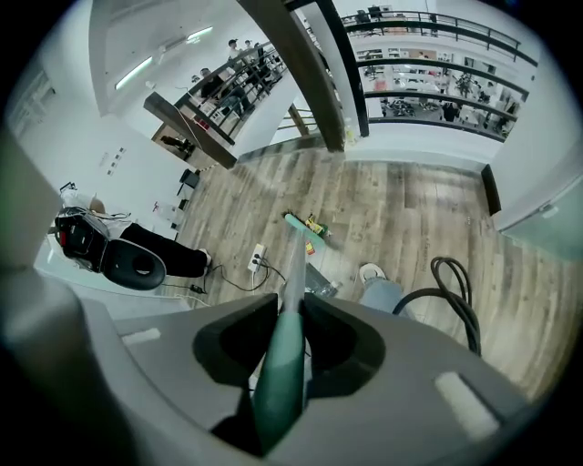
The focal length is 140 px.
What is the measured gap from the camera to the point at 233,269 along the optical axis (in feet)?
3.833

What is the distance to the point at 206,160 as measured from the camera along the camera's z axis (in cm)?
260.8

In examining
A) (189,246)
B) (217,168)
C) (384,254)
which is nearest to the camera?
(384,254)

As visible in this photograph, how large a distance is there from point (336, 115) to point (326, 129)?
13.3cm

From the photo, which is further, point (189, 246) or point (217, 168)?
point (217, 168)

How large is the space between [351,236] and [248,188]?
3.748 feet

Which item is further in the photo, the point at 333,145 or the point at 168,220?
the point at 168,220

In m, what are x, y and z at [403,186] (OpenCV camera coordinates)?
(0.699, -0.269, 0.710)

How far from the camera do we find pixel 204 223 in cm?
169.1

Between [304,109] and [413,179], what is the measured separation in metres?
3.875

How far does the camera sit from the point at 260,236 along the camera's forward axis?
1.133m

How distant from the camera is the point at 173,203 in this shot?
7.066 ft

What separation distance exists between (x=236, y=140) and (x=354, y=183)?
1897 mm

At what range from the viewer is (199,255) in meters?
1.265

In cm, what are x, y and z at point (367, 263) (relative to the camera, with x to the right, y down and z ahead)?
(42.0, 19.3, 70.0)

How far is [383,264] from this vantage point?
659mm

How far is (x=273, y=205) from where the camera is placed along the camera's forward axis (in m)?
1.163

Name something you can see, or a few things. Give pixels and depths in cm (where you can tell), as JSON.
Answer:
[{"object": "yellow-green wrapper", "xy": [316, 225], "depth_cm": 88.5}, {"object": "green broom handle", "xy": [283, 383]}]
